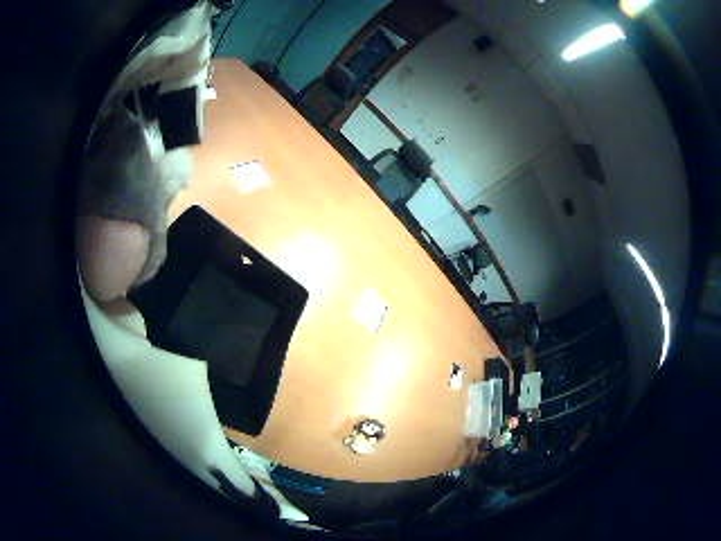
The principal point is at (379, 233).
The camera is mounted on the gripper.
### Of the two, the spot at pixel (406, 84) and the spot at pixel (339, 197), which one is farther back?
spot at pixel (406, 84)

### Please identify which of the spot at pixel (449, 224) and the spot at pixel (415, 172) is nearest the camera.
spot at pixel (415, 172)

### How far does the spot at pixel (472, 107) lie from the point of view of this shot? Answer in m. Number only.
1.90

